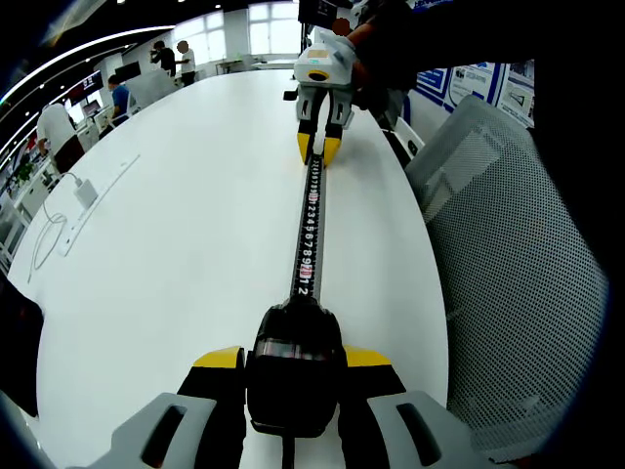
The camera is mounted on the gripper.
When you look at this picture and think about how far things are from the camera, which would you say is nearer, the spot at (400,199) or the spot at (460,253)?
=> The spot at (460,253) is closer.
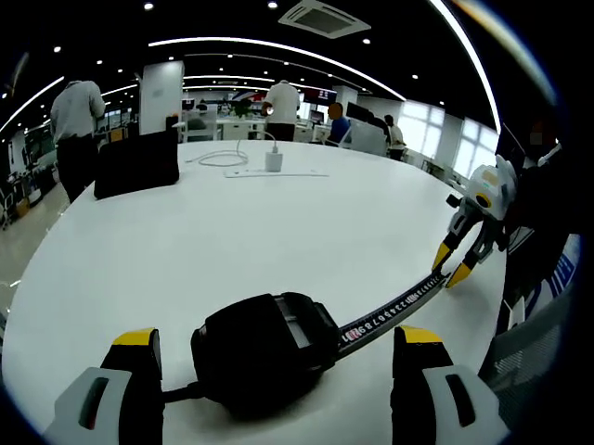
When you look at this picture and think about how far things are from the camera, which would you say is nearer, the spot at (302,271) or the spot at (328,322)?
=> The spot at (328,322) is closer.
